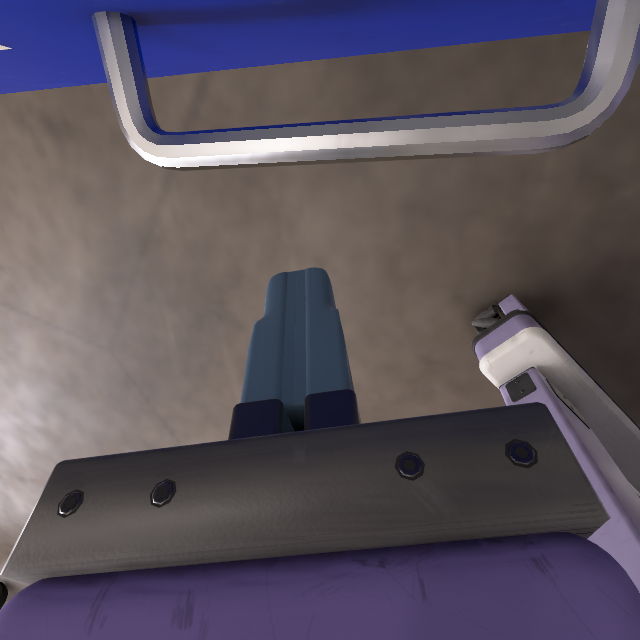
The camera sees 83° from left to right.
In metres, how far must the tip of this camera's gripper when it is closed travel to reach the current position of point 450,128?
0.072

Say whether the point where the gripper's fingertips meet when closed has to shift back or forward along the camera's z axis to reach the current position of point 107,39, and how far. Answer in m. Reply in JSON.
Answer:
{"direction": "back", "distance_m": 0.023}

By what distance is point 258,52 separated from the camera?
0.153 meters

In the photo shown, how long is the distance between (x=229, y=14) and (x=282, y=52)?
0.048 metres

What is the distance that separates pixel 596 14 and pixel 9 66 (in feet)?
0.703

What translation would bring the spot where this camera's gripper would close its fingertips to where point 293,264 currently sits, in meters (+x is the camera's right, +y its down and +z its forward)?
(-0.051, -0.113, 0.620)

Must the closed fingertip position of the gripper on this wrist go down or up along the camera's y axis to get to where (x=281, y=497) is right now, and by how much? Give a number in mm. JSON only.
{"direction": "down", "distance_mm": 33}

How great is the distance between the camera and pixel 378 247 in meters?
0.702

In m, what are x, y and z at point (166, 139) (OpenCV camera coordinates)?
(-0.050, -0.059, 0.118)

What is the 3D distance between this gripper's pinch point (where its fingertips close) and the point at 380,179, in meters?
0.588

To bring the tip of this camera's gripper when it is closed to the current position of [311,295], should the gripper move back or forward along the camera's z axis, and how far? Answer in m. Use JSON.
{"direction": "back", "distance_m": 0.025}

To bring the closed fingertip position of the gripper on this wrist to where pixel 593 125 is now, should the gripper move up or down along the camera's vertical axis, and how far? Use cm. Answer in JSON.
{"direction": "up", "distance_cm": 4.8}

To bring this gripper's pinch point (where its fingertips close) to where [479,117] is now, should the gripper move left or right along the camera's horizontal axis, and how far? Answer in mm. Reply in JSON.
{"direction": "right", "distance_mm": 48}

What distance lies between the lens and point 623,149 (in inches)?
22.20

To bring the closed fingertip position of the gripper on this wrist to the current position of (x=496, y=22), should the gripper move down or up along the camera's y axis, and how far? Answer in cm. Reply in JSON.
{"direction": "up", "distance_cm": 10.5}

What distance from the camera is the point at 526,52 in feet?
1.770

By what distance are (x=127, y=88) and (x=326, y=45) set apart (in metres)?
0.082

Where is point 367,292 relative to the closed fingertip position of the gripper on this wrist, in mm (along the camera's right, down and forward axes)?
(103, -54, 613)

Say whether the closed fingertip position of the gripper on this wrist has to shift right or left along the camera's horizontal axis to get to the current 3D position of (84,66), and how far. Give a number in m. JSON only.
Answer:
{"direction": "left", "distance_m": 0.100}

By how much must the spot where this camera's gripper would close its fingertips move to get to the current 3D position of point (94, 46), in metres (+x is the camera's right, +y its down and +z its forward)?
(-0.080, -0.099, 0.004)
